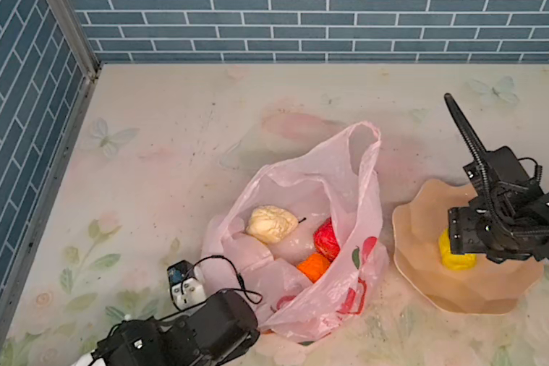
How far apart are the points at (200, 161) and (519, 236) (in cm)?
66.8
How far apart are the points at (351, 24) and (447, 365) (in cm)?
70.5
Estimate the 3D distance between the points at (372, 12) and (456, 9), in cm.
18.6
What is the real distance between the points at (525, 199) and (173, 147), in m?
0.71
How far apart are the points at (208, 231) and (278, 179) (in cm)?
13.6
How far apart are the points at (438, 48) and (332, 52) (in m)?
0.25
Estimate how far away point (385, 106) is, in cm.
116.6
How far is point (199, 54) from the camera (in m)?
1.26
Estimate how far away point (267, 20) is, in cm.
118.0
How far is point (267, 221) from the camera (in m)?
0.91
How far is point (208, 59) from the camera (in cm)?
125.7
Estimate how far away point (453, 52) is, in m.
1.25
